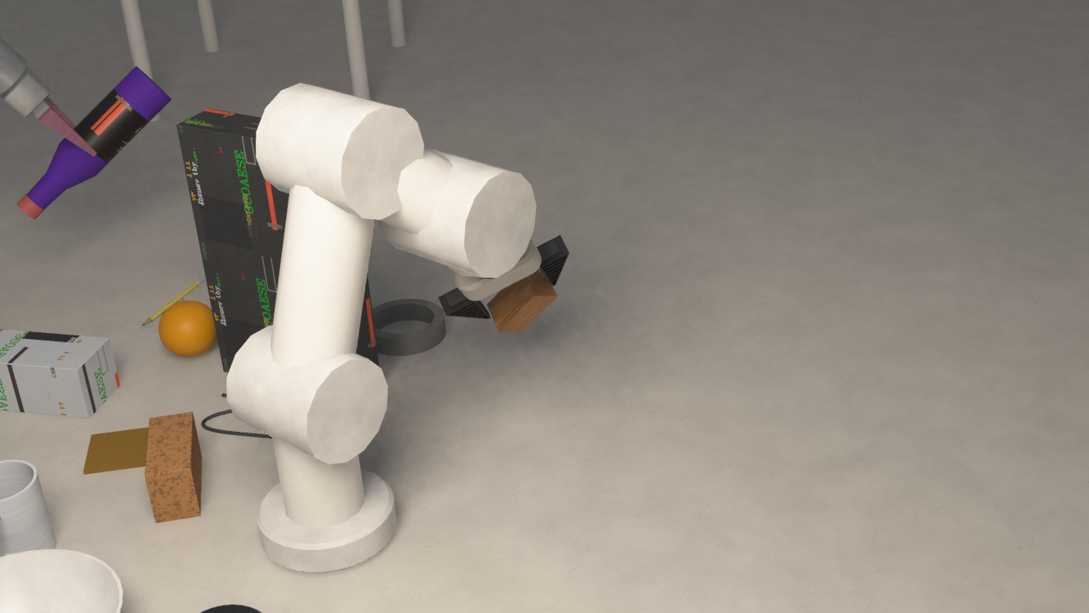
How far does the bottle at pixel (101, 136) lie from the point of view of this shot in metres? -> 1.73
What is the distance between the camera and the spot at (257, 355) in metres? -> 1.27
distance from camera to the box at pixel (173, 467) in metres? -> 1.38
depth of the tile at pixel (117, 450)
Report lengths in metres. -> 1.51
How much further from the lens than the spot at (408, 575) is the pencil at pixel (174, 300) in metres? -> 0.50
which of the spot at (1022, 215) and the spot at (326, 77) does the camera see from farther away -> spot at (326, 77)
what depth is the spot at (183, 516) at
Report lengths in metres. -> 1.40
